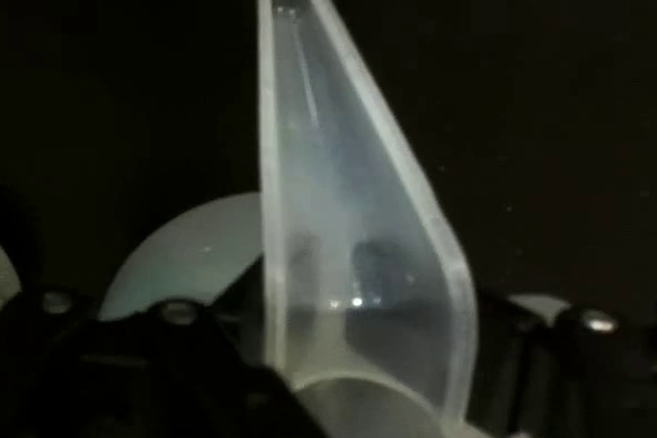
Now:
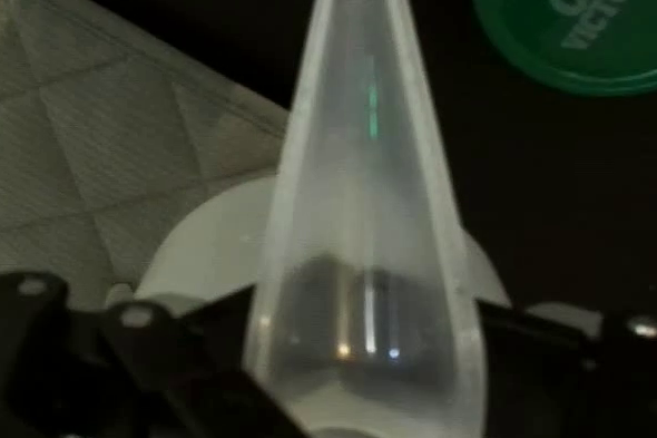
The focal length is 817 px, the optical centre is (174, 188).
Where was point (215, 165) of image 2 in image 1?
out of view
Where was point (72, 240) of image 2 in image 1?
out of view
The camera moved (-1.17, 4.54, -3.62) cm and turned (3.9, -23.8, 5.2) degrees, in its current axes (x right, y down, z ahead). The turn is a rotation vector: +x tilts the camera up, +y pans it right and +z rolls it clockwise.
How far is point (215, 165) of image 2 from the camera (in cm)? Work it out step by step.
In image 1: out of view, so can't triangulate
Estimated depth ≈ 30.2 cm
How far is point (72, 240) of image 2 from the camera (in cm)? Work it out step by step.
In image 1: out of view, so can't triangulate
Estimated depth ≈ 33.4 cm
